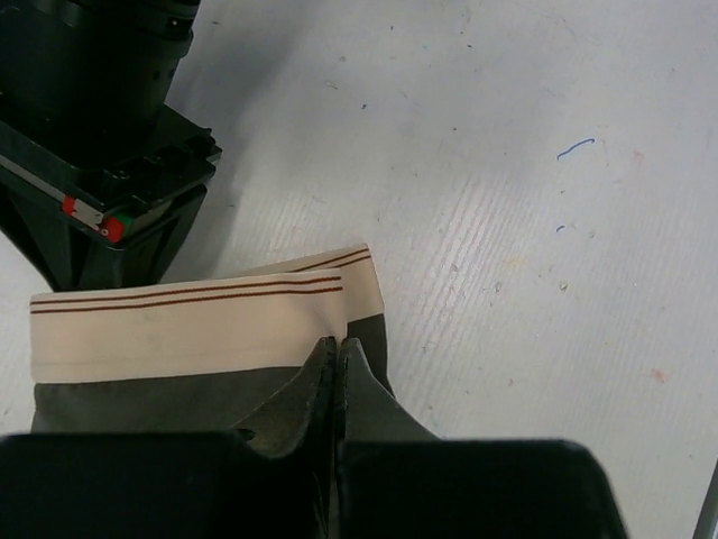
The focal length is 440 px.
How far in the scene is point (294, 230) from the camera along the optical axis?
218mm

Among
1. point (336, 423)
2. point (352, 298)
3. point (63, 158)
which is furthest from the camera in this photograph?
point (352, 298)

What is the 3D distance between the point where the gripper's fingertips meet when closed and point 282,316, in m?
0.038

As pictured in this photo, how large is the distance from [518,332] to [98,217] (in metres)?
0.193

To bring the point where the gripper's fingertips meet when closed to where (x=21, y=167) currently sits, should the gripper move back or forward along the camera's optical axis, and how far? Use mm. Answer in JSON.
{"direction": "back", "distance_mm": 20}

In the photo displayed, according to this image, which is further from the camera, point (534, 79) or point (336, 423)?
point (534, 79)

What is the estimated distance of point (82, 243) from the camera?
16.3 cm

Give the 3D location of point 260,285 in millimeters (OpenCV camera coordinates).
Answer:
(-43, 5, 178)

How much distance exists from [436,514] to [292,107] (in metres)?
0.219

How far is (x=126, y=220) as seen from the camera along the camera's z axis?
137mm

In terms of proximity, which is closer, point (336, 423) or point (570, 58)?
point (336, 423)

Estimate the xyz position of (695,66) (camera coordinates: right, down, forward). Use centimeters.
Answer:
(18.4, -11.5, 24.2)

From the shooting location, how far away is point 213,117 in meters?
0.217

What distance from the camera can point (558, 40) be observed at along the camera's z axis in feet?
0.770

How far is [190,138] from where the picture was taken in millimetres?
176

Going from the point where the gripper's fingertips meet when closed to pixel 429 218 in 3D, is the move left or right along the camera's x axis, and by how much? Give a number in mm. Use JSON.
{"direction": "right", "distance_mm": 40}

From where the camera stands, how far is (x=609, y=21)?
238 millimetres

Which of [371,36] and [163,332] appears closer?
[163,332]

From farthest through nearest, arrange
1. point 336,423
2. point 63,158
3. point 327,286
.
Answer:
point 327,286, point 63,158, point 336,423

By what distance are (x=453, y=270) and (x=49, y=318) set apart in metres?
0.185

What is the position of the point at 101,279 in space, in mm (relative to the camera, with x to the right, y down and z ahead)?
(-105, 2, 171)

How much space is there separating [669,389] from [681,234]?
85 mm

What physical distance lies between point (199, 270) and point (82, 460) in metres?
0.192

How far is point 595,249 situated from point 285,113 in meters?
0.177

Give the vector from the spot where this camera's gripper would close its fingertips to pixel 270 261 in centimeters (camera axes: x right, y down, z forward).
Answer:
(-3.9, -3.0, 6.8)

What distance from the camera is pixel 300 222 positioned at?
0.219 metres

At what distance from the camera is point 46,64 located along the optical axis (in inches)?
4.90
